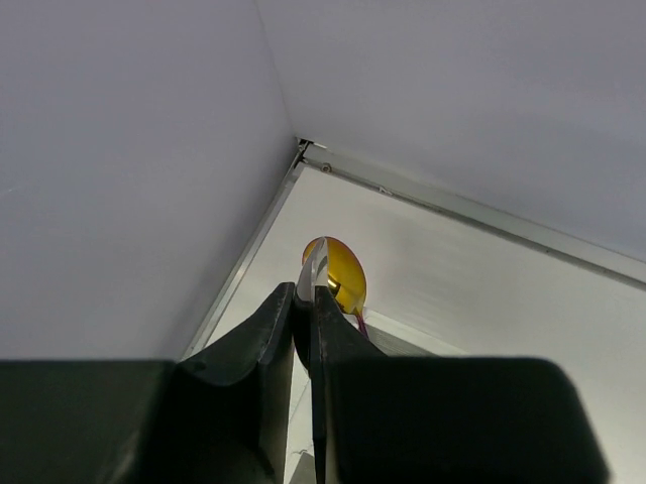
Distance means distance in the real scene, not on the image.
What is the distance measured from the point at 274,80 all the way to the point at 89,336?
30.1cm

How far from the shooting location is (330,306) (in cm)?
11.8

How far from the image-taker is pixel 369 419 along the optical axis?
3.6 centimetres

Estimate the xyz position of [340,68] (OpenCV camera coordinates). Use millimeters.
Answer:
(20, -164, 357)

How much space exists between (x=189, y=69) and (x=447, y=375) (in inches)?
12.97

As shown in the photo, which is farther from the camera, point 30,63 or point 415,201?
point 415,201

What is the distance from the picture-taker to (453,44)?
0.924ft

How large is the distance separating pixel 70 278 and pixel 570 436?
0.316m

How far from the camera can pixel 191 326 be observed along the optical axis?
1.465 ft

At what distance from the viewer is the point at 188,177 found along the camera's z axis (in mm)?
353

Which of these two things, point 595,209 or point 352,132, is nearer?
point 595,209

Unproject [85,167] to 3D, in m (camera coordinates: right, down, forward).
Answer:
(-0.153, -0.052, 0.255)

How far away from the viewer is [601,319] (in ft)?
1.233

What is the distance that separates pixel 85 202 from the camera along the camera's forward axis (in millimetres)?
265

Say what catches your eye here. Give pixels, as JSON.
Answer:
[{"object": "gold spoon bowl", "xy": [341, 274]}, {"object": "thin silver utensil", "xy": [316, 266]}]

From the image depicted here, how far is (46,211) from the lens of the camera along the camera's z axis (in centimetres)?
24.3

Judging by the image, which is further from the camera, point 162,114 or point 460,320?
point 460,320

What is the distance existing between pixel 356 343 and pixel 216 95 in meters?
0.314
